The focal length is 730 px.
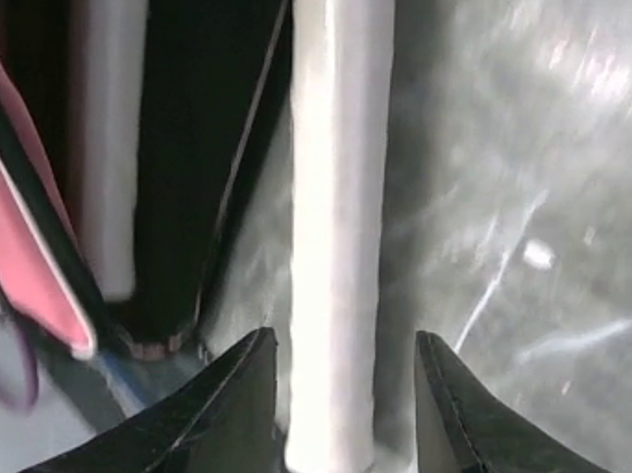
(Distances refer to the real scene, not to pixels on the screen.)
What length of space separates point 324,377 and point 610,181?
0.100m

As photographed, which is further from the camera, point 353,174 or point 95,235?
point 95,235

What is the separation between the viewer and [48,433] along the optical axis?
43.6 centimetres

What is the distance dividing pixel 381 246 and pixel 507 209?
0.047 m

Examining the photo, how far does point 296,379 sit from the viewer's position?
0.224 meters

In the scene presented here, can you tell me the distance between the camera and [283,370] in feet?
0.898

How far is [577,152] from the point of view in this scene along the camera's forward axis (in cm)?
17.4

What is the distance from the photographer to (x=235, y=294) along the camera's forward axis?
0.925 ft

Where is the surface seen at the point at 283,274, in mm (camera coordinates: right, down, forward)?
(-11, 14, 260)

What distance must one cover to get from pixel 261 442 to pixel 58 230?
0.114 m

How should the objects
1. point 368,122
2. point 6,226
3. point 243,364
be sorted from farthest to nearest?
point 6,226
point 368,122
point 243,364

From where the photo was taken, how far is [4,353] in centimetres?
44.4

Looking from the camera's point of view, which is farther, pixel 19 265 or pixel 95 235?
pixel 95 235

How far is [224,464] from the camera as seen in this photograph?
10.2 centimetres

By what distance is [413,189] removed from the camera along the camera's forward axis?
0.691 ft

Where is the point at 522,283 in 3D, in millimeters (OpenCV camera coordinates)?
(56, 13, 194)

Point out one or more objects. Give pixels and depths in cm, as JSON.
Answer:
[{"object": "inner racket handle", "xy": [106, 78], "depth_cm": 23.8}, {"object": "outer racket handle", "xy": [337, 189], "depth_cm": 19.4}]

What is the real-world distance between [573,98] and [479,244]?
0.049 metres
